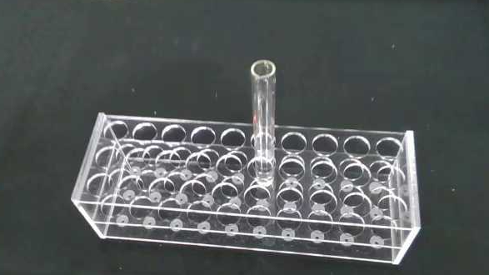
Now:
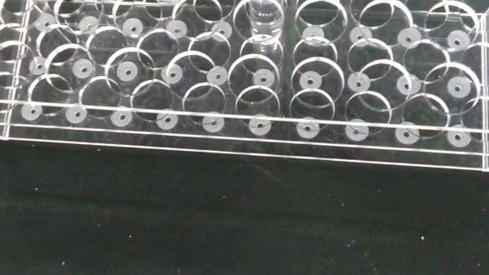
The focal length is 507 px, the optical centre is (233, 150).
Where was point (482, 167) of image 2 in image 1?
[392, 260]
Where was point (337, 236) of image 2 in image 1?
out of view
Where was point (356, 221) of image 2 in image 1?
out of view
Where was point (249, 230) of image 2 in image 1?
out of view
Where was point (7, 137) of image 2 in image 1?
[105, 235]
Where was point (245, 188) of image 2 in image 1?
[250, 270]
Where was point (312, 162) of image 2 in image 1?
[291, 255]
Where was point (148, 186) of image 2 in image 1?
[190, 267]
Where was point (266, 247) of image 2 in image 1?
out of view
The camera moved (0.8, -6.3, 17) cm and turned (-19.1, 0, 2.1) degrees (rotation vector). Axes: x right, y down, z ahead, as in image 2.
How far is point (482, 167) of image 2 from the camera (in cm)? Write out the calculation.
Match in image 1: (392, 260)
Lens distortion: small
Without the rotation = (392, 260) rotated by (19.1, 0, -2.1) degrees = (391, 83)
Parallax in x = 391 − 482 = -91 px
Pixels from centre = 391 − 233 = 158 px
Depth = (focal length × move right − pixels from centre × move ahead) ÷ parallax = (507 × 0.8 − 158 × 17) ÷ (-91) = (405.6 − 2686) ÷ (-91) = -2280.4 ÷ (-91) = 25.1 cm
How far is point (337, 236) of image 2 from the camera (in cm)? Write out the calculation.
Match in image 1: out of view, so can't triangulate
Depth ≈ 24.6 cm
